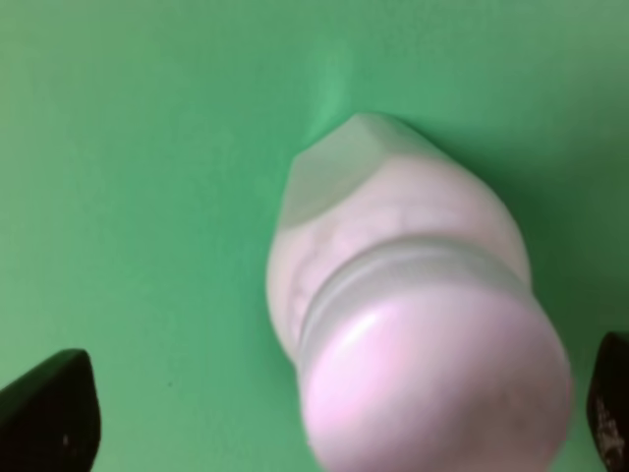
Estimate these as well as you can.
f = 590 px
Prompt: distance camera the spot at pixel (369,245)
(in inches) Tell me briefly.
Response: The distance between the lens and the spot at pixel (369,245) is 4.2 in.

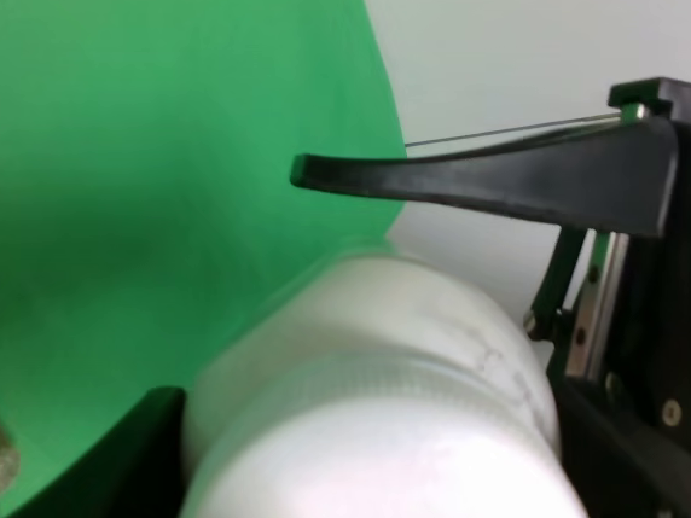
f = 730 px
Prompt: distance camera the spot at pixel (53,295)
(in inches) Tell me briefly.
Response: The distance between the lens and the spot at pixel (53,295) is 12.6 in.

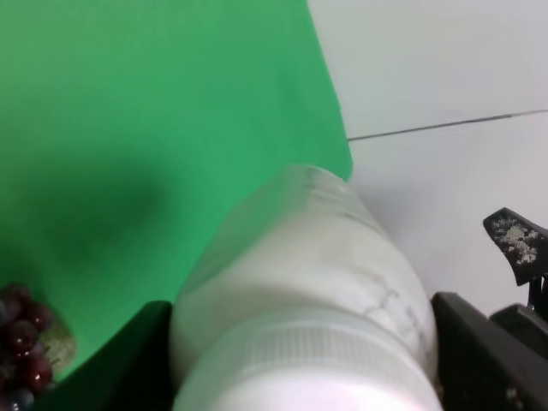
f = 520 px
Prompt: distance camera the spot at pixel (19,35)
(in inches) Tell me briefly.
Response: The distance between the lens and the spot at pixel (19,35) is 12.1 in.

